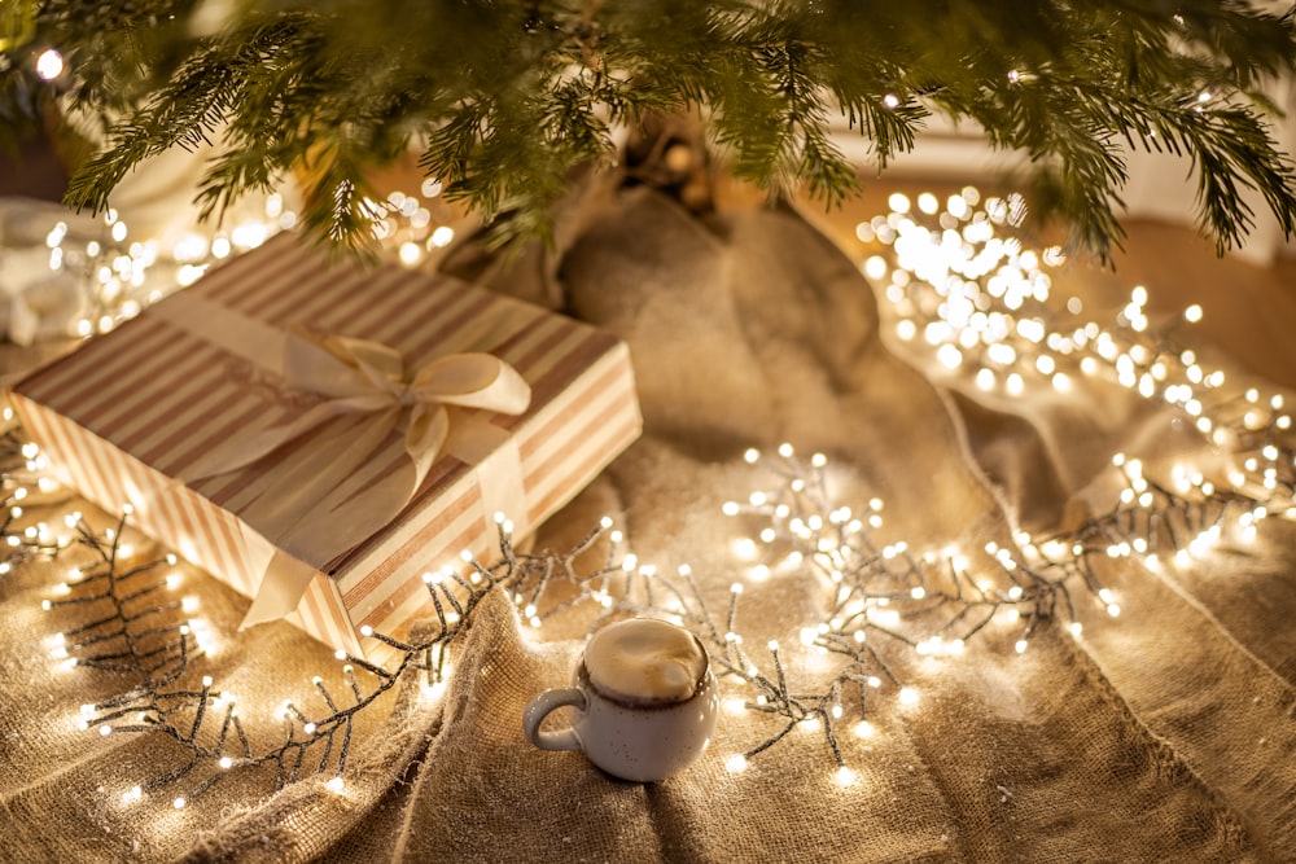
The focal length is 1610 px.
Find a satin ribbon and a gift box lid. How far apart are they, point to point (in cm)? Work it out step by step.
Satin ribbon: at (349, 439), depth ≈ 100.8 cm
Gift box lid: at (248, 395), depth ≈ 104.4 cm
Offset across the image ≈ 7.8 cm
Depth offset = 104.4 − 100.8 = 3.6 cm
Straight-line distance = √(offset across the image² + depth offset²) = √(7.8² + 3.6²) = 8.6 cm
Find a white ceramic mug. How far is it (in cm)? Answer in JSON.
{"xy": [634, 714], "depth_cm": 88.1}
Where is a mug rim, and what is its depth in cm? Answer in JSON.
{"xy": [648, 702], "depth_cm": 87.7}
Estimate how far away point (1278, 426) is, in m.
1.14
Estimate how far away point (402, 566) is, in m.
0.97
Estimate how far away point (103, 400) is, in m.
1.04
